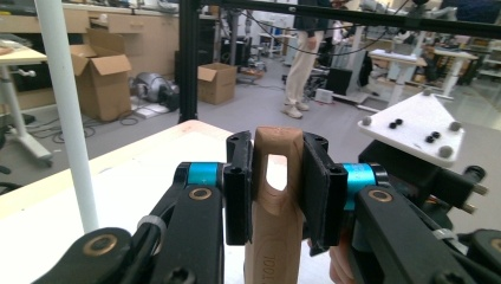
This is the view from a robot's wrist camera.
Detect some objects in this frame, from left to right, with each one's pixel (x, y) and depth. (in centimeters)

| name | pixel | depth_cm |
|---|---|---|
| white table | [24, 56] | 126.3 |
| white table | [39, 220] | 37.4 |
| white pole | [50, 13] | 22.2 |
| cardboard box | [101, 68] | 189.0 |
| wooden cabinet | [151, 42] | 285.9 |
| cardboard box | [216, 82] | 264.6 |
| white pole | [357, 39] | 334.7 |
| white pole | [417, 50] | 313.6 |

